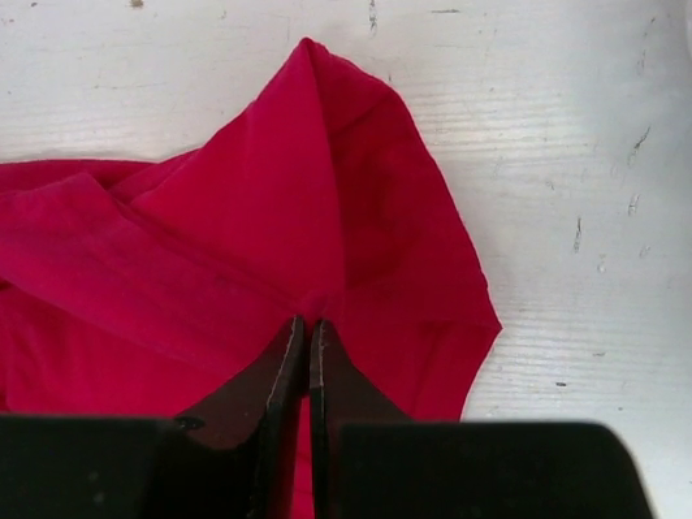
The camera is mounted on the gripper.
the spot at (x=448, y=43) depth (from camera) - 0.222 meters.
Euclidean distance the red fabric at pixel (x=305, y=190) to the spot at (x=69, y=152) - 0.137 meters.
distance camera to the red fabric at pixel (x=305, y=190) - 0.209 meters.
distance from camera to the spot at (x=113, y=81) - 0.248 meters.
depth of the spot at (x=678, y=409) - 0.228 meters.
